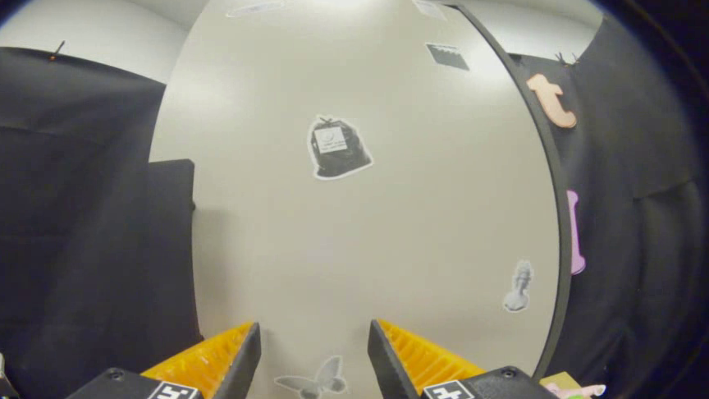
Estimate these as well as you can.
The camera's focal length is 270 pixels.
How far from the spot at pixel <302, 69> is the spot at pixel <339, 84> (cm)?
That's roughly 3.5cm.

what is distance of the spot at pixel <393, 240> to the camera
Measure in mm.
Maybe 169mm.

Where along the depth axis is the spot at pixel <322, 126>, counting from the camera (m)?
It's about 0.179m away.

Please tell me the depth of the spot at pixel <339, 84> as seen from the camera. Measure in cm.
Somewhere near 19.2cm.

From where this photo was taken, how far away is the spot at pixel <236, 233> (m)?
Roughly 0.150m from the viewpoint.

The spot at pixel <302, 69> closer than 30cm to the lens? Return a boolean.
True

